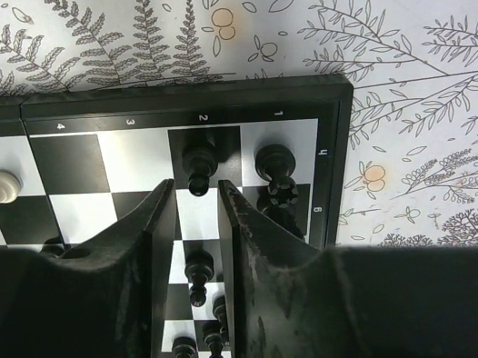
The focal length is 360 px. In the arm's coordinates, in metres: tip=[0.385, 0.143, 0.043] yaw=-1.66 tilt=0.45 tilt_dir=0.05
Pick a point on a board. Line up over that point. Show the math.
Board: pixel (86, 153)
Going straight down, the gripper lands at: (194, 187)
Gap right in the image ~ -0.050 m
Gap up in the image ~ 0.009 m
Image right, in the arm's axes = (cos(yaw), sin(yaw)) = (cos(-1.66), sin(-1.66)) = (-0.089, -0.996)
Image up, in the arm's axes = (-sin(yaw), cos(yaw)) = (0.996, -0.089)
Move = gap right * image right + gap up * image up = -0.050 * (-0.089, -0.996) + 0.009 * (0.996, -0.089) = (0.013, 0.049) m
New position = tip + move = (0.385, 0.143) + (0.013, 0.049) = (0.398, 0.192) m
Length of the move = sqrt(0.013**2 + 0.049**2) = 0.051 m
Already lined up (within 0.02 m)? 0.051 >= 0.02, so no
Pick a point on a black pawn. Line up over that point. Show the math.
Black pawn: pixel (199, 271)
Going straight down, the gripper lands at: (194, 187)
Gap right in the image ~ 0.001 m
Gap up in the image ~ -0.058 m
Image right, in the arm's axes = (cos(yaw), sin(yaw)) = (cos(-1.66), sin(-1.66)) = (-0.089, -0.996)
Image up, in the arm's axes = (-sin(yaw), cos(yaw)) = (0.996, -0.089)
Move = gap right * image right + gap up * image up = 0.001 * (-0.089, -0.996) + (-0.058) * (0.996, -0.089) = (-0.058, 0.004) m
New position = tip + move = (0.385, 0.143) + (-0.058, 0.004) = (0.327, 0.147) m
Length of the move = sqrt((-0.058)**2 + 0.004**2) = 0.058 m
Already lined up (within 0.02 m)? 0.058 >= 0.02, so no
